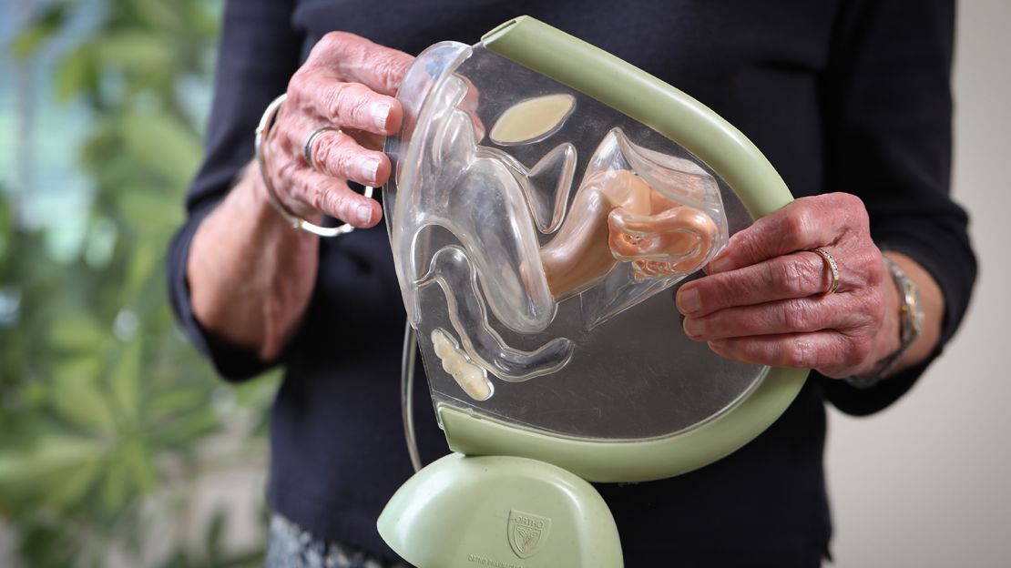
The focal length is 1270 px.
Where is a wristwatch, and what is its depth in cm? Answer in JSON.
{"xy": [903, 326], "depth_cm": 61.1}
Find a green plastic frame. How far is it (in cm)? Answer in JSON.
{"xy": [750, 190], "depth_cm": 49.5}
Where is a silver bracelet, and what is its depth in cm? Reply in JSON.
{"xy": [270, 187], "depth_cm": 58.4}
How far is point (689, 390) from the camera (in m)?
0.539
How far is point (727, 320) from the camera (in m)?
0.507
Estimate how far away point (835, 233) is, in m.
0.505
